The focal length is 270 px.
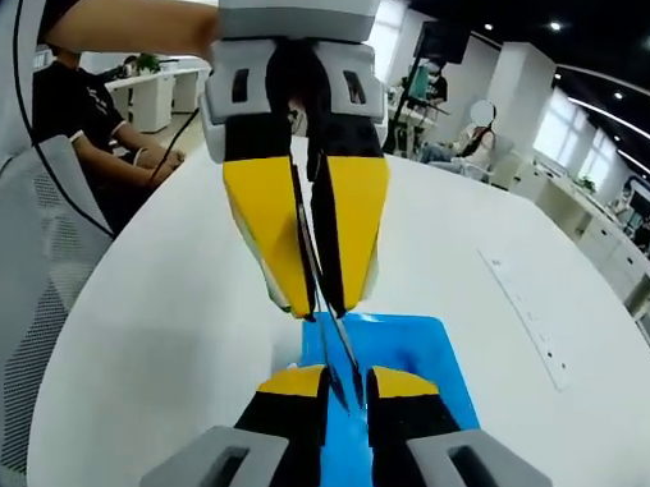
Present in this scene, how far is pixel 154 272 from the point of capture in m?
0.256

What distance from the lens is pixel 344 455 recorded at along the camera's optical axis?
0.155m

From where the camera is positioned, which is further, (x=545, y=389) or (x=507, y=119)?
(x=507, y=119)

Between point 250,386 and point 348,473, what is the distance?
10.3cm

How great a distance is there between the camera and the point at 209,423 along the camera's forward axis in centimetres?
15.6

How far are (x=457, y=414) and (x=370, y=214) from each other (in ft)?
0.596

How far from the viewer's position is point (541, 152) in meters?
3.680

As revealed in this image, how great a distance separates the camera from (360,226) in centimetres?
7.9

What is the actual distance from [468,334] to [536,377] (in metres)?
0.117

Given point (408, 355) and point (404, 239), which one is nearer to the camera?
point (408, 355)

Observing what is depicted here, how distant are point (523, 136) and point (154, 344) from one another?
477.1 cm

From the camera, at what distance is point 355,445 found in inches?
6.41

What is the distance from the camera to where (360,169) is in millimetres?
85

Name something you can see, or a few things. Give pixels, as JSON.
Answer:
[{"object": "thin tweezers", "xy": [317, 278]}]

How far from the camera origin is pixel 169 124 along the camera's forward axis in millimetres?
2879

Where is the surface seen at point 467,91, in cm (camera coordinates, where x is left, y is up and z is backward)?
(-231.7, 258.3, -354.7)

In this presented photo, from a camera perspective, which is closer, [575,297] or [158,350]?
[158,350]

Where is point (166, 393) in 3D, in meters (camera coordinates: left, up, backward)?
(0.129, -0.117, -0.164)
